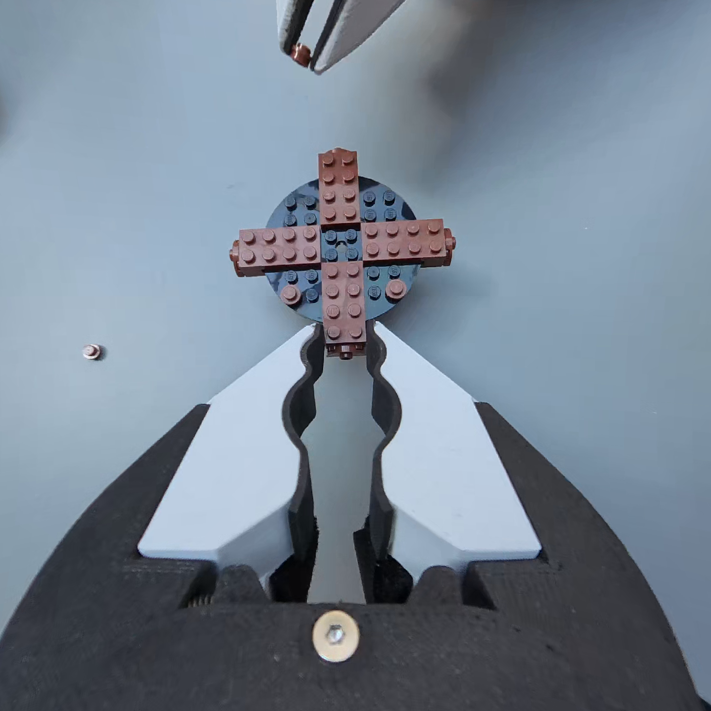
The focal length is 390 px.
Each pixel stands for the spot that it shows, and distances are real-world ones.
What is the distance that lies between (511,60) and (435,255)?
148 millimetres

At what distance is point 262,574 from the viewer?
0.073m

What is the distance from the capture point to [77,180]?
0.204m

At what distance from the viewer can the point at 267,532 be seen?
0.067 meters

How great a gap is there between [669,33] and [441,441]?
0.921 ft

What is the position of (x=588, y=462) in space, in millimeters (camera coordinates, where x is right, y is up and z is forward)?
(104, -49, 177)

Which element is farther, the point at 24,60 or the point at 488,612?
the point at 24,60

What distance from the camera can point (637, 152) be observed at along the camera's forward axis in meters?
0.207

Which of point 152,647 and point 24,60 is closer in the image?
point 152,647

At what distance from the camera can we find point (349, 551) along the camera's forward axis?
170 mm

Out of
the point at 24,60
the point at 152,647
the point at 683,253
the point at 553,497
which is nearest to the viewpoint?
the point at 152,647

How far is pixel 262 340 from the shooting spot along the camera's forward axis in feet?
0.617

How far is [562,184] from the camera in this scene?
0.204 meters

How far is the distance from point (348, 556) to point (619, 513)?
120 mm

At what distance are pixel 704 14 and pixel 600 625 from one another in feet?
1.053

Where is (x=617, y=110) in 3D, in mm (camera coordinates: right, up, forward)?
(137, 128, 212)

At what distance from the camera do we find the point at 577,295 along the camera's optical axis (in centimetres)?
19.2

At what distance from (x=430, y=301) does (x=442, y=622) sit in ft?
0.510

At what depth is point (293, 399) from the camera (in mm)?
97

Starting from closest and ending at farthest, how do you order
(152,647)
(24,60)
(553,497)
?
(152,647)
(553,497)
(24,60)

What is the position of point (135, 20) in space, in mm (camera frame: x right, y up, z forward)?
(-124, 188, 223)

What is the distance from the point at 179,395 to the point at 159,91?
166mm
